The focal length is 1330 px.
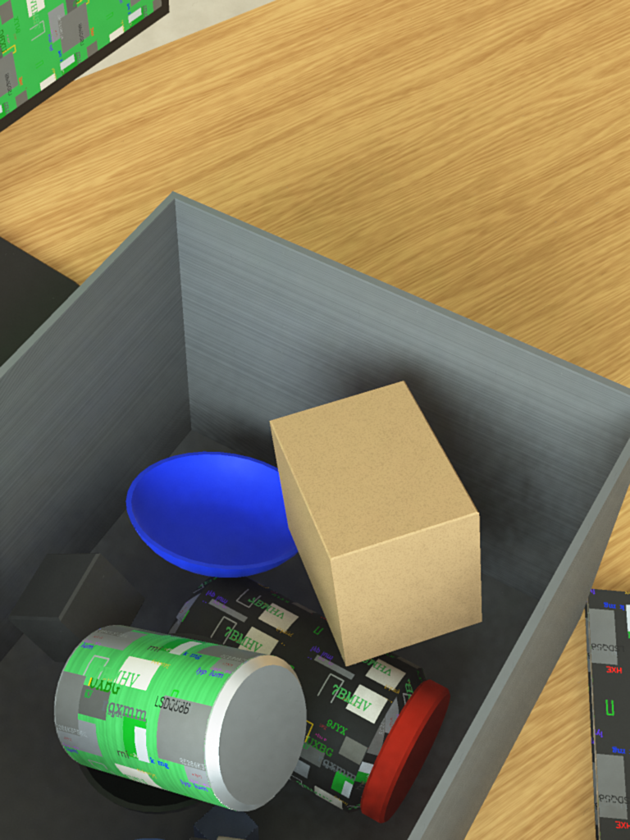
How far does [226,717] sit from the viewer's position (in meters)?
0.61

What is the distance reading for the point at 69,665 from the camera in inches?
26.44

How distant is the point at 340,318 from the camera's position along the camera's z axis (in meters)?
0.77

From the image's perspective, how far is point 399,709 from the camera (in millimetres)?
716

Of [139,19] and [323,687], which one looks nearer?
[323,687]

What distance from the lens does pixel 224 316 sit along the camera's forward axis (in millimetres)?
823

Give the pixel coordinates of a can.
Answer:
(182,715)

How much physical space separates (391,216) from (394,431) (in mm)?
426

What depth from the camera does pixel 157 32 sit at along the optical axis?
226.3 centimetres

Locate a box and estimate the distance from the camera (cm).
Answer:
(379, 522), 65.1 cm

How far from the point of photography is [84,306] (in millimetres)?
727

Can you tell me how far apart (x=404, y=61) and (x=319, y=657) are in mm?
668

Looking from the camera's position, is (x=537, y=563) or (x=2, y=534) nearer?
(x=2, y=534)

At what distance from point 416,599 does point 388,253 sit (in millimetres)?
440

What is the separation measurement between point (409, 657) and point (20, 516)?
255 millimetres

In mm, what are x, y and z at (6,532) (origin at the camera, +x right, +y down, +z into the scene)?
(-175, 64, 757)

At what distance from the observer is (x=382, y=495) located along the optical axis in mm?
664

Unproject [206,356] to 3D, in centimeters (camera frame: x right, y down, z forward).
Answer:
(-7.0, -4.1, 86.5)

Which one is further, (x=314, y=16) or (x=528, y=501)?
(x=314, y=16)
